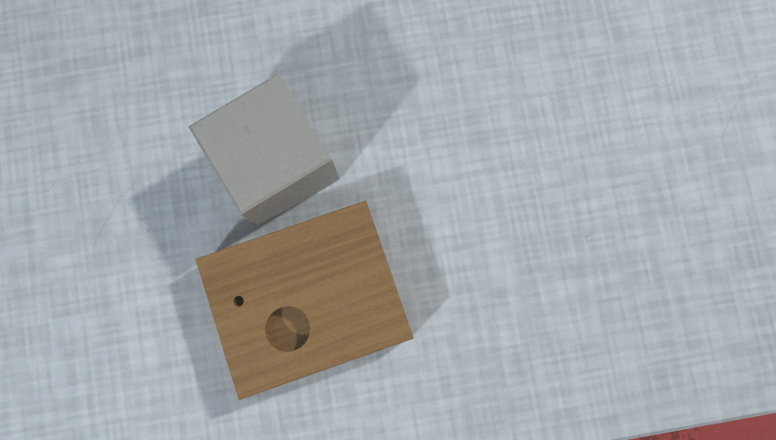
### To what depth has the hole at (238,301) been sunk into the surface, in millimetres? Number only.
9

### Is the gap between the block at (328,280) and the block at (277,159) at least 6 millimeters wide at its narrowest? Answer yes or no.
Yes.

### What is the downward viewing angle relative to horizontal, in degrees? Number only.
83

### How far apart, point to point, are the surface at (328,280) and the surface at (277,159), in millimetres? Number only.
65

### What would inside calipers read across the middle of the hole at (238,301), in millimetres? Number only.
5

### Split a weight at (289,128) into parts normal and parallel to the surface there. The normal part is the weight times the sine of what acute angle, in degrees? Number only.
90

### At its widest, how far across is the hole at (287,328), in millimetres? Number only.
22

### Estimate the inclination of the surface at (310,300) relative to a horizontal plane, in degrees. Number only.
0

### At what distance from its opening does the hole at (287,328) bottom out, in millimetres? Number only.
8

